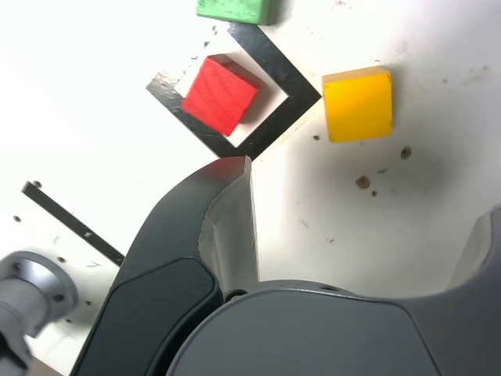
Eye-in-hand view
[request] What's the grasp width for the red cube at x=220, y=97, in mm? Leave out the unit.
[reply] 40
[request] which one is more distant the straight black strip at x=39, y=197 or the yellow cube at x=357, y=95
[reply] straight black strip
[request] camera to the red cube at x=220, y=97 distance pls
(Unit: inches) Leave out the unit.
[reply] 8.1
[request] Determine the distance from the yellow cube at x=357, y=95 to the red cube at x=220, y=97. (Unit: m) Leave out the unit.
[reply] 0.089
